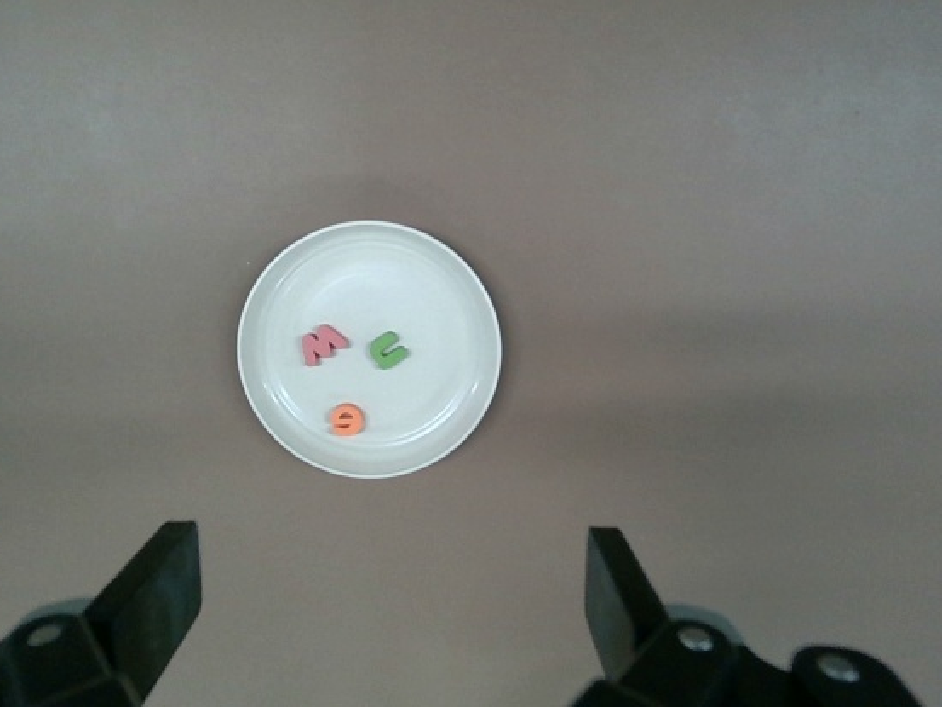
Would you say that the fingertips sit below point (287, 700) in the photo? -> no
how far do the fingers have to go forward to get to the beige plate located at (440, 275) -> 34.5 cm
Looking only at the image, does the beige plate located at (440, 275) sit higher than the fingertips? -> yes
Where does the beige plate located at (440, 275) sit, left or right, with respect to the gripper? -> right
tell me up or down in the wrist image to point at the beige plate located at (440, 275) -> up
